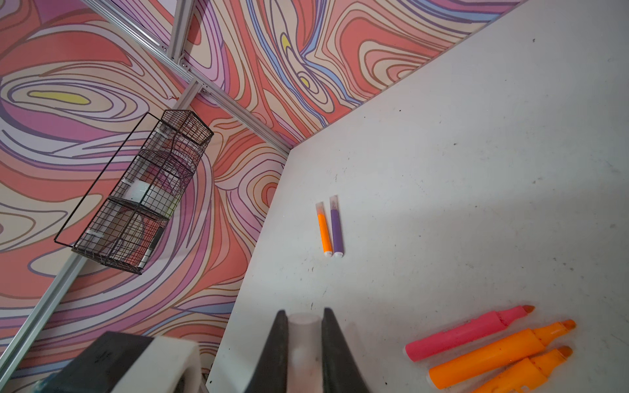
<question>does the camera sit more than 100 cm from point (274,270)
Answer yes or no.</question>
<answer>no</answer>
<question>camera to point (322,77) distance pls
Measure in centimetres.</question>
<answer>approx. 59.7 cm</answer>
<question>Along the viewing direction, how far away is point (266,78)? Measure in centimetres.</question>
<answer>approx. 66.2 cm</answer>
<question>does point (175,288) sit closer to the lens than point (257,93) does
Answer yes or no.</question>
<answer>yes</answer>
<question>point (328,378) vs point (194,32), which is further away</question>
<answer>point (194,32)</answer>
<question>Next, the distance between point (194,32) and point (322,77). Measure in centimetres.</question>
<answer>approx. 37.2 cm</answer>
